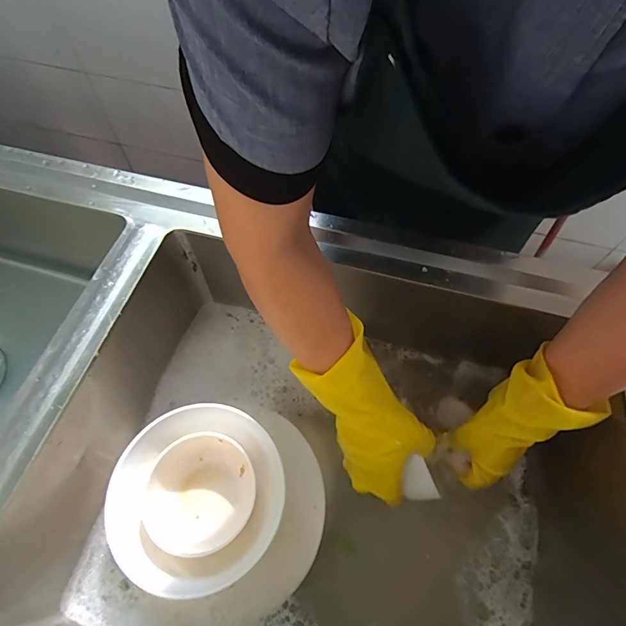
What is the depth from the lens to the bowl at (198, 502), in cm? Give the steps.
Edge pixels: (198, 432), (198, 557)
Actual span parallel to the image plane ≈ 14.6 cm
Span in pixels = 557 − 432 = 125 px
Focal length ≈ 400 px
Depth = focal length × actual span / span in pixels = 400 × 14.6 / 125 = 46.7 cm
